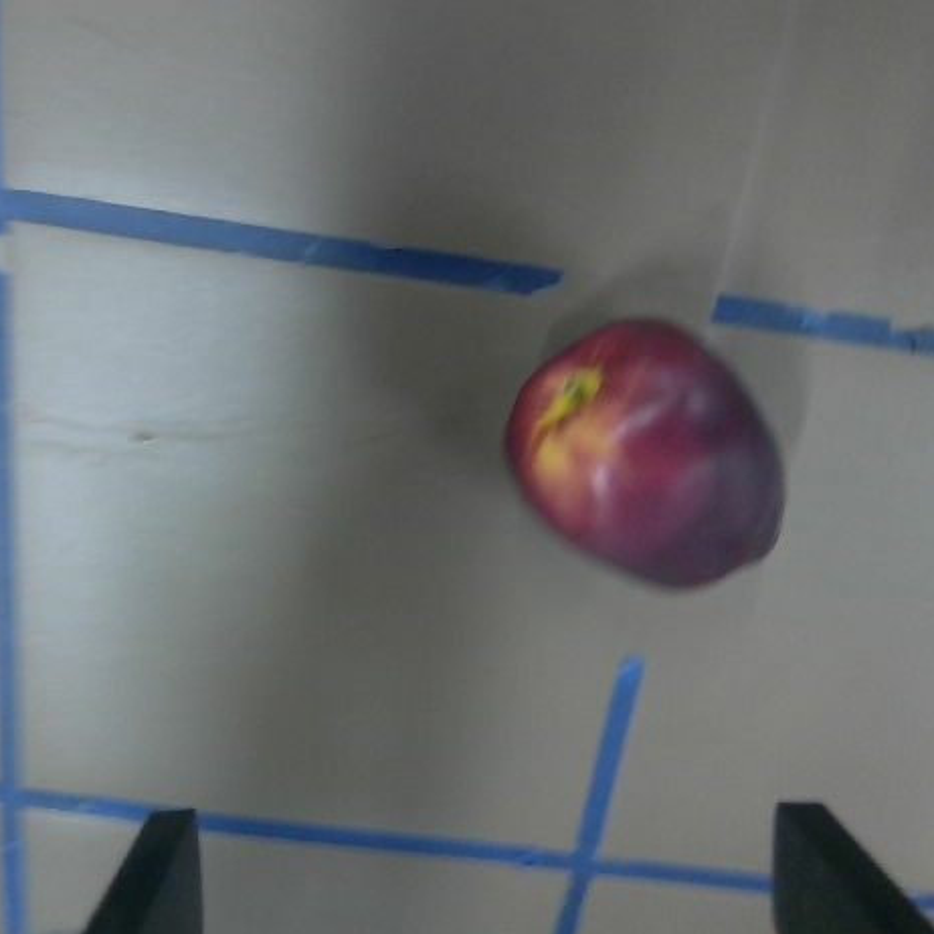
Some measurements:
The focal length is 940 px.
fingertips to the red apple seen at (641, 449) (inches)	6
